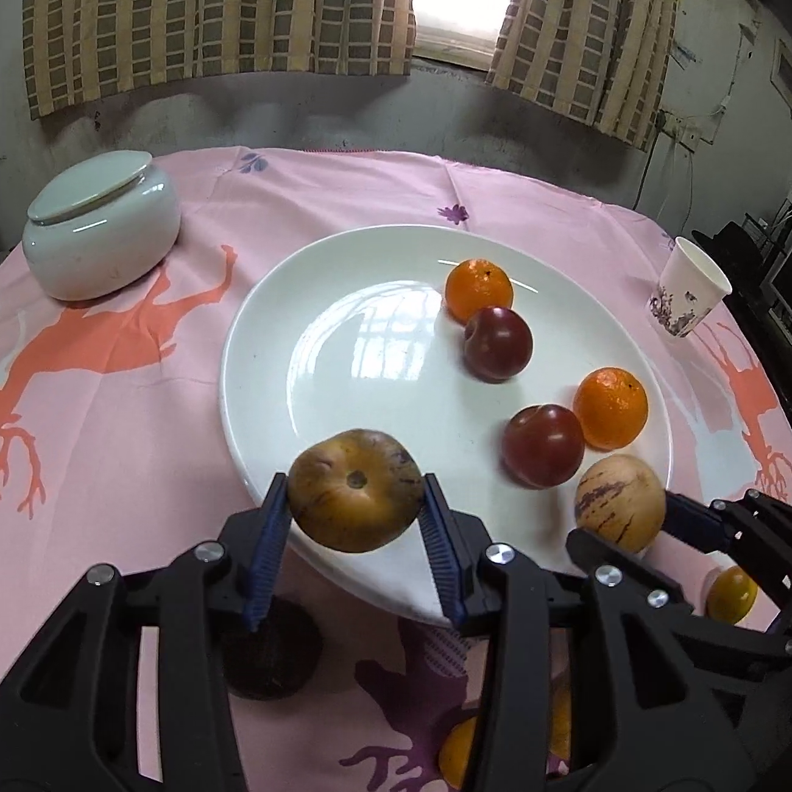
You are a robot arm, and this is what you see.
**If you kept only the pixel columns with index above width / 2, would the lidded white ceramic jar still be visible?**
No

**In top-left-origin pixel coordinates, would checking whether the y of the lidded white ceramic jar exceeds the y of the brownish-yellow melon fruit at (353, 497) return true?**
No

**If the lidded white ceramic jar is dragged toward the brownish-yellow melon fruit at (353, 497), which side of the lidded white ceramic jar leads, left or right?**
Right

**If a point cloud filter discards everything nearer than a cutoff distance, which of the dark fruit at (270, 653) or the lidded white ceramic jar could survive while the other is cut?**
The lidded white ceramic jar

